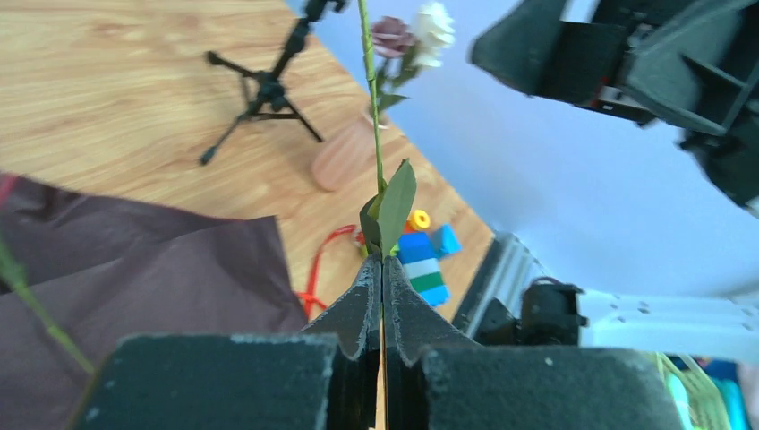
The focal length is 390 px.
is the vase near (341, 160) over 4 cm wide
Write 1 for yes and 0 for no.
1
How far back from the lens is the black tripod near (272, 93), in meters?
0.464 m.
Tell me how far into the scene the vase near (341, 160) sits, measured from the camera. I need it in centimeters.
48.5 cm.
